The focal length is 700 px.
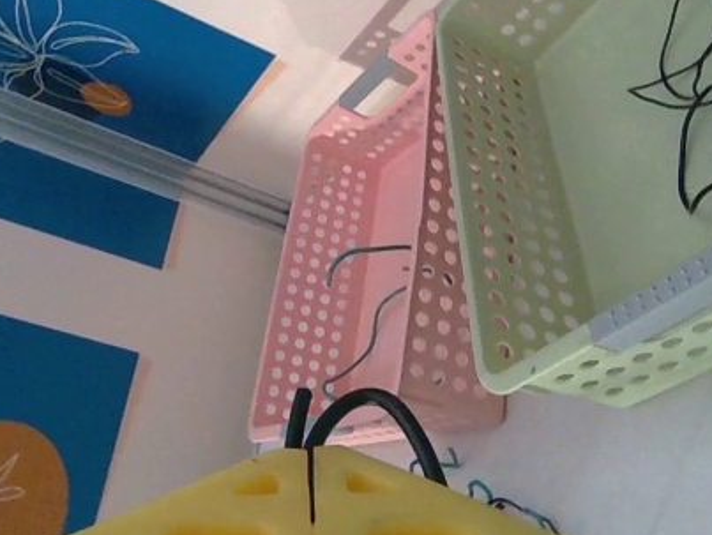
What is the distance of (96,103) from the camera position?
781 mm

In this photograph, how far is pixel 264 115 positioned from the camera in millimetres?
768

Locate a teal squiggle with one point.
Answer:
[520, 507]

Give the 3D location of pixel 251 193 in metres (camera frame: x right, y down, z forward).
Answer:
(-0.139, -0.099, 0.915)

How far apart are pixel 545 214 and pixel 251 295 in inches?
21.70

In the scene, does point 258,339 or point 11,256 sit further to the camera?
point 258,339

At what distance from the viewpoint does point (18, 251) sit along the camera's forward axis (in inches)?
29.99

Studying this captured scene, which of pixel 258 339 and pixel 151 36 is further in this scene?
pixel 258 339

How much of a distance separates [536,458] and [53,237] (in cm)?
61.8

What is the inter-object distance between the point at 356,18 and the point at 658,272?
0.386 m

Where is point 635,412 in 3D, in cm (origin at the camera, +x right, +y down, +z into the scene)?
(13.2, 6.8, 34.2)

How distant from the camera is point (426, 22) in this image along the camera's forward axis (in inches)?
19.28

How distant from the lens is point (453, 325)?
41.1cm

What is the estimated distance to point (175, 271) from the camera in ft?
2.800

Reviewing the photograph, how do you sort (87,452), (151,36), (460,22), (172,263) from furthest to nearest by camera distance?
(172,263)
(87,452)
(151,36)
(460,22)

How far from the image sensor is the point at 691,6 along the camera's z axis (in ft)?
1.258

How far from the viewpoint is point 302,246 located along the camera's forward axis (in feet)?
1.997

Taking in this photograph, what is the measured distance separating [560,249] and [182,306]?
560mm
